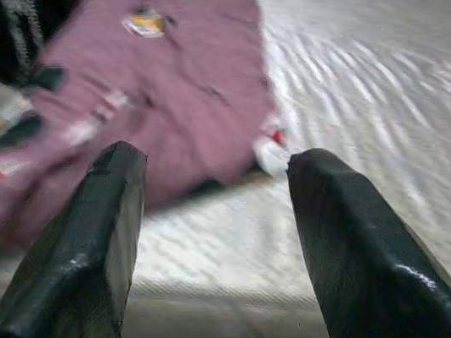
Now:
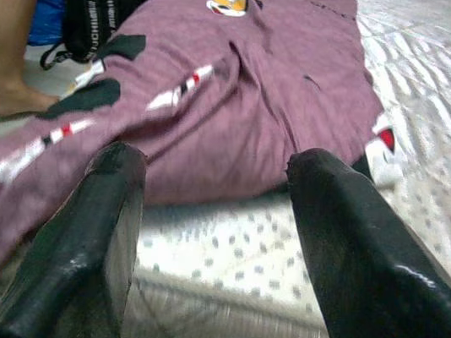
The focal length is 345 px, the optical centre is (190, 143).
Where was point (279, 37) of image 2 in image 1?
[190, 53]
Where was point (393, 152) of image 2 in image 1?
[284, 148]
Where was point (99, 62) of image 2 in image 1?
[26, 99]
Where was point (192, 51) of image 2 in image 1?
[111, 76]
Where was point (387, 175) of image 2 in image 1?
[278, 167]
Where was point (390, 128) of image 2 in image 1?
[281, 127]
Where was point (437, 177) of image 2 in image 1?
hidden
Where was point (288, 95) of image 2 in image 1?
[192, 112]
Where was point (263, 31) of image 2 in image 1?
[175, 49]
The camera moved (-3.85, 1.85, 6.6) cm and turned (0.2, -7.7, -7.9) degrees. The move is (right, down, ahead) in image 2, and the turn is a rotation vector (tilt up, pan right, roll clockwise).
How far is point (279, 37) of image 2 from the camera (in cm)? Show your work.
Match in image 1: (190, 53)
Lens distortion: small
Corrected for the turn = (190, 53) rotated by (-0.2, 7.7, 7.9) degrees = (249, 57)
Shift in x = 249 - 279 = -30 px
Pixels from centre = 249 - 190 = 59 px
Depth = (focal length * move right - pixels from centre * move ahead) / shift = (345 * (-3.85) - 59 * 6.6) / (-30) = (-1328.25 - 389.4) / (-30) = -1717.65 / (-30) = 57.3 cm
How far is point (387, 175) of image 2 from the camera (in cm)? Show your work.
Match in image 1: (278, 167)
Lens distortion: small
Corrected for the turn = (278, 167) rotated by (-0.2, 7.7, 7.9) degrees = (325, 185)
Shift in x = 325 - 387 = -62 px
Pixels from centre = 325 - 190 = 135 px
Depth = (focal length * move right - pixels from centre * move ahead) / shift = (345 * (-3.85) - 135 * 6.6) / (-62) = (-1328.25 - 891) / (-62) = -2219.25 / (-62) = 35.8 cm
